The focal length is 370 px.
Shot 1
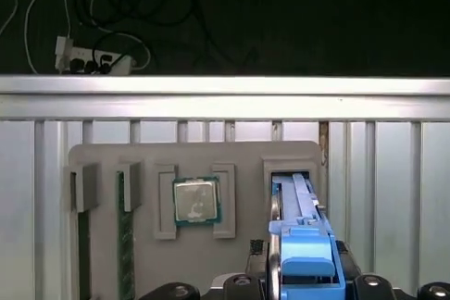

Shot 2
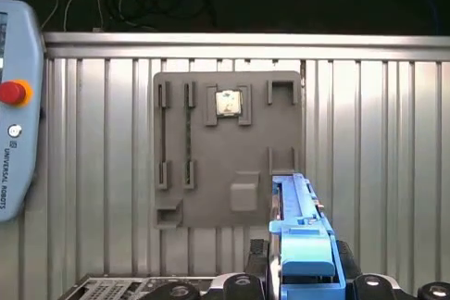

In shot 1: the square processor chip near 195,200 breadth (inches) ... 1.4
